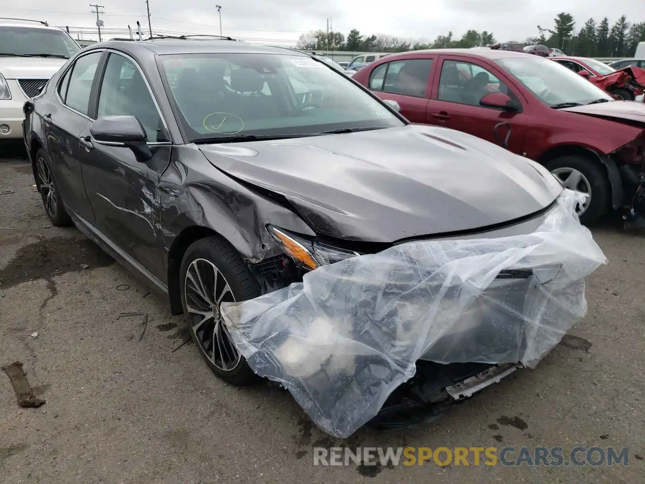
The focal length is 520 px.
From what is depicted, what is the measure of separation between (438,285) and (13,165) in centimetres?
762

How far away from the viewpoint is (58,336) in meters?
3.02

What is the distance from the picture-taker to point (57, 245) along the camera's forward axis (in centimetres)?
441

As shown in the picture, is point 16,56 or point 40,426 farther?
point 16,56

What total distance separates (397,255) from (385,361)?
383 mm

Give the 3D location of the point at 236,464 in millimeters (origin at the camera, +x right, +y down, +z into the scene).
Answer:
(-342, 885, 2051)

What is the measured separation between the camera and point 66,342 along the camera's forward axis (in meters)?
2.96

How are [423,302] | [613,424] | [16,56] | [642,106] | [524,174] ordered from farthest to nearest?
1. [16,56]
2. [642,106]
3. [524,174]
4. [613,424]
5. [423,302]

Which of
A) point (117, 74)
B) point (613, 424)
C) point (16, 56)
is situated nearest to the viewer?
point (613, 424)

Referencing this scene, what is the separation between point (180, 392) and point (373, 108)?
2.12 meters

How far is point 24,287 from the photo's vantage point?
3.65 meters

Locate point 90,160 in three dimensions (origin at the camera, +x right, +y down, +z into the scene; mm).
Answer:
(-1494, -525, 3316)

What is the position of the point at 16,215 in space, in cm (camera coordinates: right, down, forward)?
(-310, -27, 523)

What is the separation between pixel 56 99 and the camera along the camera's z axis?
4.14 meters

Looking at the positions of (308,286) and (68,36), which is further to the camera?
(68,36)

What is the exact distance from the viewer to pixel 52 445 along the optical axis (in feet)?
7.15

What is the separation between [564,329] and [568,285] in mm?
221

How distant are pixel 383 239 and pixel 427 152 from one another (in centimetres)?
91

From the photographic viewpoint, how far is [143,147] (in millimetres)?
2715

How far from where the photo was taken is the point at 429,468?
79.1 inches

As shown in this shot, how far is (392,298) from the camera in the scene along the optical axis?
1.87 metres

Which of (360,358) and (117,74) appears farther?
(117,74)

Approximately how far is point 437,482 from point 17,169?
7.38m
